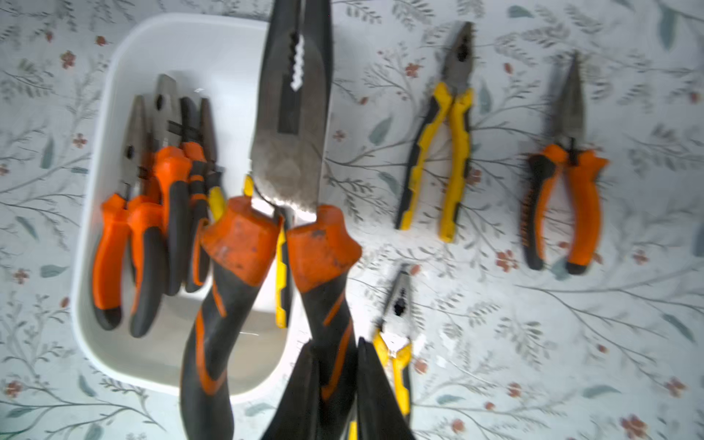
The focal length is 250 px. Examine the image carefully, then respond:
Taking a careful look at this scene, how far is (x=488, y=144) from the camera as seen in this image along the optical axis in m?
0.222

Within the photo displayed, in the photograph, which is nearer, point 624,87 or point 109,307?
point 109,307

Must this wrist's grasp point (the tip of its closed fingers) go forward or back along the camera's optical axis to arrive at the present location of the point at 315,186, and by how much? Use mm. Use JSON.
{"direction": "back", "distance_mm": 20}

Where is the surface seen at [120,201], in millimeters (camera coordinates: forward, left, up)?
(181, 162, 10)

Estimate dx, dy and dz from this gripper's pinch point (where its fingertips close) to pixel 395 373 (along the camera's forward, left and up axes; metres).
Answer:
(0.111, -0.045, -0.073)

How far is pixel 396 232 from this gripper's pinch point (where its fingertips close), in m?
0.144

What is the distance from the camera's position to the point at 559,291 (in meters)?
0.215

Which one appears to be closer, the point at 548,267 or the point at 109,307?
the point at 109,307

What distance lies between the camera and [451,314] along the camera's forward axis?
0.220 meters

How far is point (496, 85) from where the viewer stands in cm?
22.3

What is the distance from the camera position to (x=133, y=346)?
0.192 meters

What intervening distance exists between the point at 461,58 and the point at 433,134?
67 millimetres

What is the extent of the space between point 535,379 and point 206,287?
0.306 m

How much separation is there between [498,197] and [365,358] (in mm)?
205

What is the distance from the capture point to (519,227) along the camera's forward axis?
218mm

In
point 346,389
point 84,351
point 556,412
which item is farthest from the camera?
point 556,412

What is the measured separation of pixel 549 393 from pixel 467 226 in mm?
151

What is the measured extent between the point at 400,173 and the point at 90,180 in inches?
9.45

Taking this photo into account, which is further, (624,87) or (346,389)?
(624,87)

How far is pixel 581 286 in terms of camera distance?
0.214 metres

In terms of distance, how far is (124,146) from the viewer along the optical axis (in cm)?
18.8

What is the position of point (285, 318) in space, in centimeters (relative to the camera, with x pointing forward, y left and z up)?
(21.3, 4.8, -8.2)

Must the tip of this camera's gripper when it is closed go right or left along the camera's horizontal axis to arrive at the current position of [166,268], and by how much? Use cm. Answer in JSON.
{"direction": "left", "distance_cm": 12.9}

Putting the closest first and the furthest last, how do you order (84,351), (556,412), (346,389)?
(346,389) < (84,351) < (556,412)

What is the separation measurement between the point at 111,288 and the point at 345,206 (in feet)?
0.619

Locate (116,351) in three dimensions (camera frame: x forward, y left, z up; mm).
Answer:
(180, 165, -93)

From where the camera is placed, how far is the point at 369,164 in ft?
0.749
